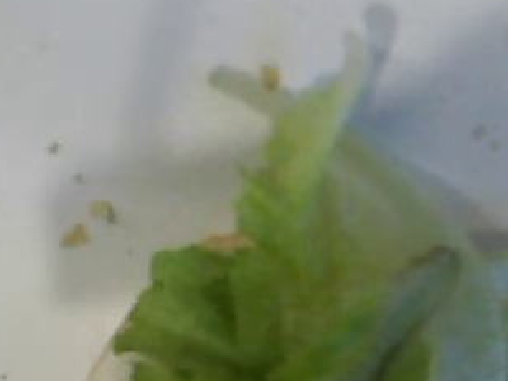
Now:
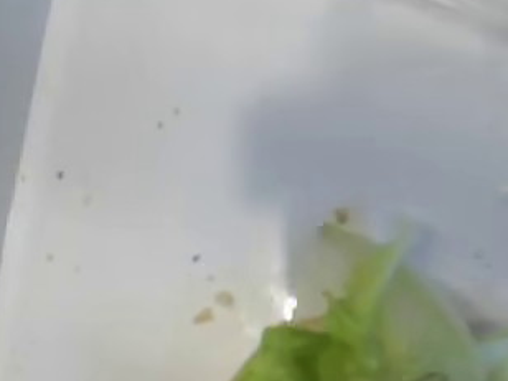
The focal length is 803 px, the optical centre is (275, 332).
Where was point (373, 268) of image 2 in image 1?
[319, 150]
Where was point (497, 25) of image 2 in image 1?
out of view
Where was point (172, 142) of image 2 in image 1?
out of view
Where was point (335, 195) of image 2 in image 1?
[258, 37]
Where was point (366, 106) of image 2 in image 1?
out of view
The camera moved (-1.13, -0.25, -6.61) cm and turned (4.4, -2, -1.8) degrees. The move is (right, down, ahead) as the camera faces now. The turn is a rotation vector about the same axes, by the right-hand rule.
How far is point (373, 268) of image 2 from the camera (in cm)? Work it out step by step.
Same point in image 1: (319, 150)
Lens distortion: small
Corrected for the turn = (319, 150) rotated by (-4.4, 2, 1.8) degrees = (351, 215)
Disparity in y = 215 - 268 = -53 px
Pixels from centre = 215 - 332 = -117 px
Depth = (focal length × move down - pixels from centre × move ahead) / disparity = (803 × (-0.25) - (-117) × (-6.61)) / (-53) = (-200.75 - 773.37) / (-53) = -974.12 / (-53) = 18.4 cm
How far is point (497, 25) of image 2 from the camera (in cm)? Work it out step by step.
Same point in image 1: out of view, so can't triangulate
Depth by eye ≈ 17.2 cm
